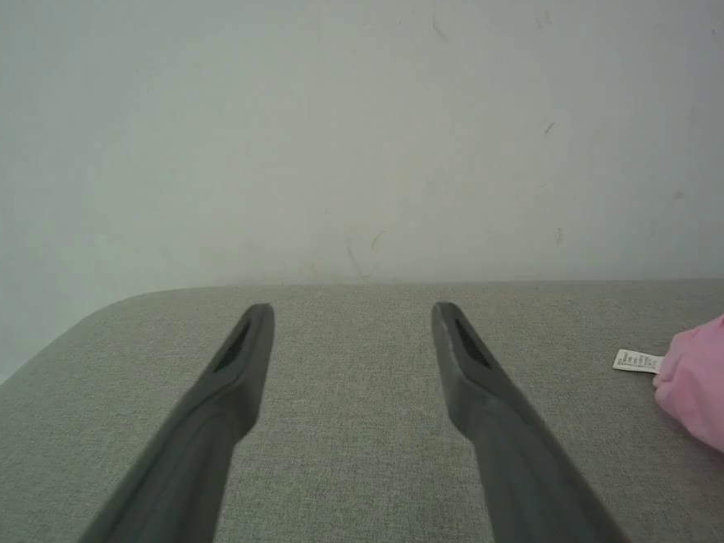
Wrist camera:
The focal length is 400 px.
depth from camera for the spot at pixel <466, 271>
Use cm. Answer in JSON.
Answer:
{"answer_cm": 56.5}
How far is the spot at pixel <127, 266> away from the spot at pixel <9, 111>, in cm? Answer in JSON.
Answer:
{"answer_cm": 24.3}
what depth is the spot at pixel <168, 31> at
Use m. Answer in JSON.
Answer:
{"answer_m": 0.412}
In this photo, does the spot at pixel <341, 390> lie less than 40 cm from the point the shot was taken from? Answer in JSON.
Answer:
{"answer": true}
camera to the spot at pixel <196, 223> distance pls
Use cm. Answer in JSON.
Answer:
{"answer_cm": 55.0}
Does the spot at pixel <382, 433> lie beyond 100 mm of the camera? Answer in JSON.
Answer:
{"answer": true}
